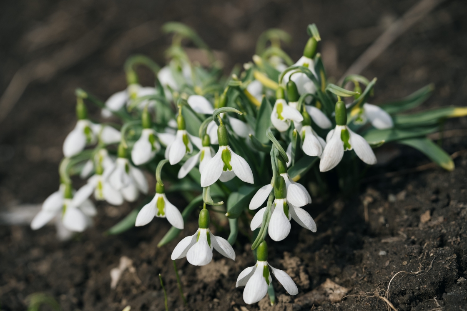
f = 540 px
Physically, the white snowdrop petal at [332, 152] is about 2 centimeters in length.
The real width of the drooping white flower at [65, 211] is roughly 3 centimeters.
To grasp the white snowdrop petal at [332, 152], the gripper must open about 1 centimeter.
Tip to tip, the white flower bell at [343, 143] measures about 3 centimeters.
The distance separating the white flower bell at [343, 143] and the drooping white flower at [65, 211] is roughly 16 centimeters.
